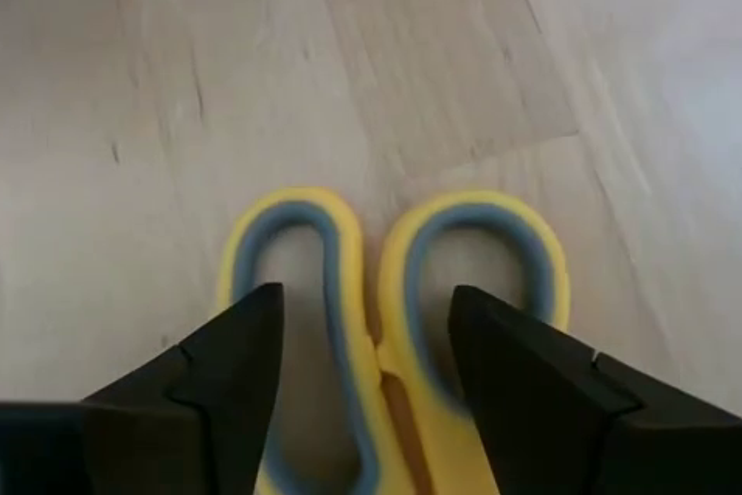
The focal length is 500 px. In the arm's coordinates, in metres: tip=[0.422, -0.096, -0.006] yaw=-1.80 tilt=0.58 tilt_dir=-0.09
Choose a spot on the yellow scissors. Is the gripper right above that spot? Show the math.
Yellow scissors: pixel (295, 207)
Where the gripper would land: (358, 310)
Error right in the picture ≈ -0.013 m
Error up in the picture ≈ 0.022 m
Picture right, in the arm's axes = (cos(yaw), sin(yaw)) = (cos(-1.80), sin(-1.80)) = (-0.227, -0.974)
Picture up, in the arm's axes = (-sin(yaw), cos(yaw)) = (0.974, -0.227)
Move = error right × picture right + error up × picture up = -0.013 × (-0.227, -0.974) + 0.022 × (0.974, -0.227) = (0.024, 0.008) m
New position = tip + move = (0.422, -0.096) + (0.024, 0.008) = (0.446, -0.088) m
Distance to move = √(0.024² + 0.008²) = 0.025 m
Lined up (within 0.02 m)? 0.025 ≥ 0.02, so no
